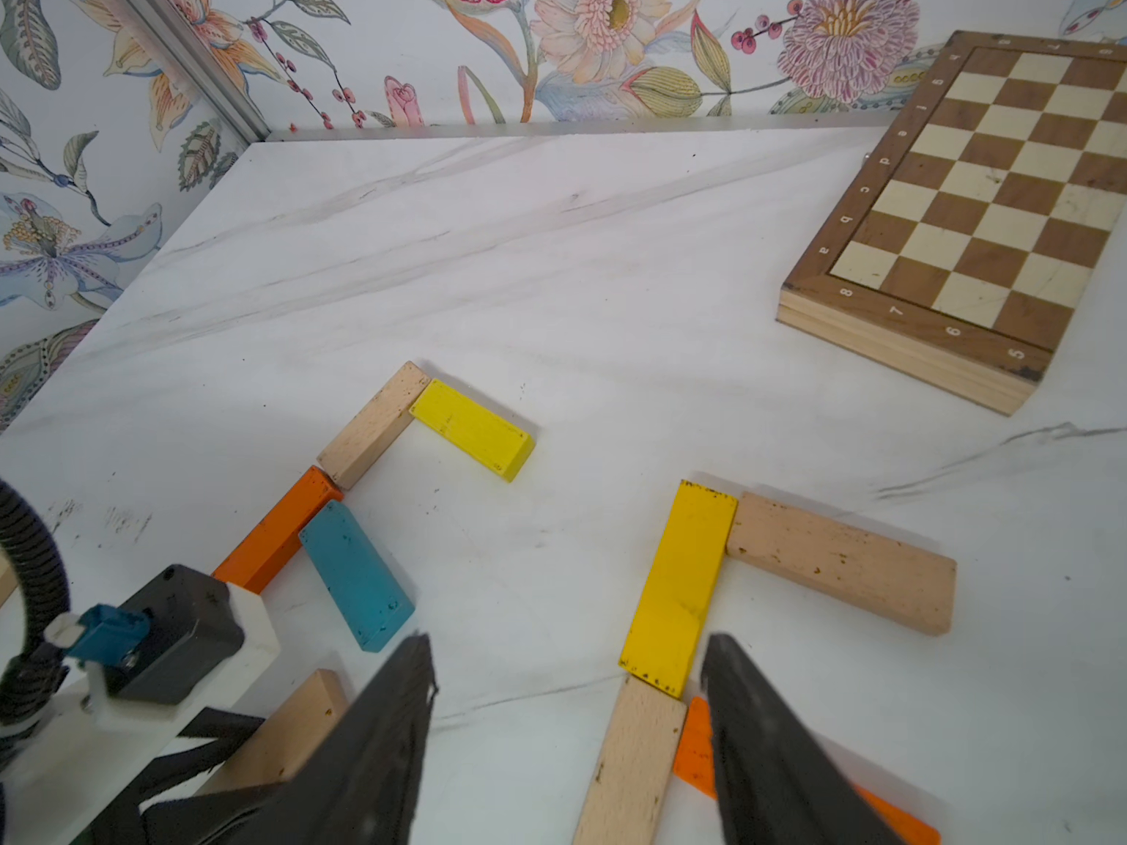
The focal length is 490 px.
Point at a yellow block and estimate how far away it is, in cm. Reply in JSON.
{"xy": [678, 582], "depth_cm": 23.7}
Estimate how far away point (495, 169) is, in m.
0.467
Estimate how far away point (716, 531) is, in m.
0.243
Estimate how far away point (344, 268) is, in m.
0.458
